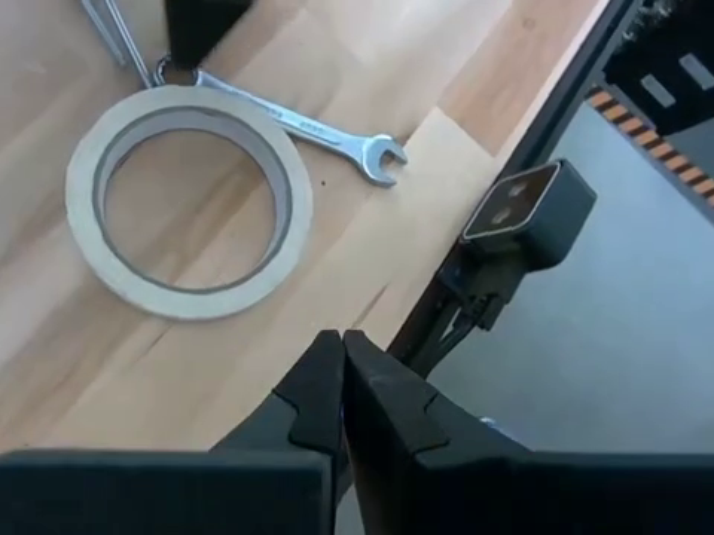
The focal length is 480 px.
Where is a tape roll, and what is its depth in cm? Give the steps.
Position in the image: (170, 109)
Endpoints: (66, 202), (311, 202)
Apparent size = 311 - 66 = 245 px
Physical size: about 10.0 cm
Distance = focal length * physical size / apparent size = 480 * 10.0 / 245 = 19.6 cm
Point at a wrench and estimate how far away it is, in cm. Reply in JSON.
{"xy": [362, 149], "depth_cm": 24.4}
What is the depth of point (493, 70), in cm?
28.3
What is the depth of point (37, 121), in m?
0.204
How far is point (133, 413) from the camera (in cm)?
19.7
